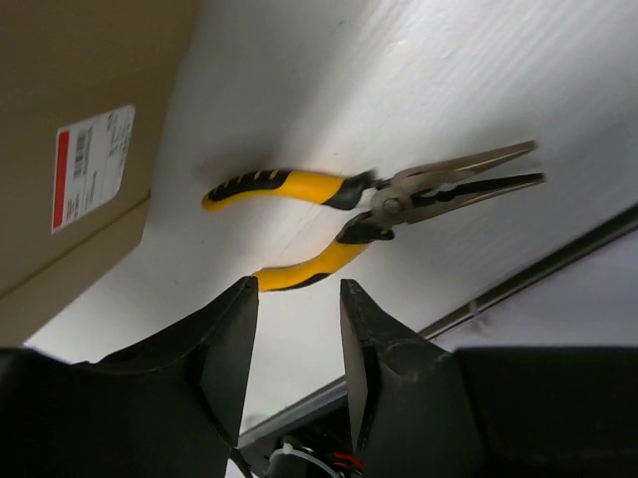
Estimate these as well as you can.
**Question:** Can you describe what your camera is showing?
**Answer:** A pair of open long-nose pliers with yellow and black handles lies on a pale surface beside a brown box with a white and red label, with dark gripper fingers at the bottom.

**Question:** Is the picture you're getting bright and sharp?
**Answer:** No, it's rather dim and a bit soft, with dark corners.

**Question:** Compared with point (326, 37), is the tan toolbox near (80, 59) farther from the camera? (yes/no)
**Answer:** no

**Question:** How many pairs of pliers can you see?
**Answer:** There is one pair of pliers.

**Question:** Identify whichever of point (353, 240) and point (566, 119) lies farther from the camera.
**Answer:** point (353, 240)

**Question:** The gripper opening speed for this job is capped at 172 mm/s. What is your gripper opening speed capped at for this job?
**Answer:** 172 mm/s.

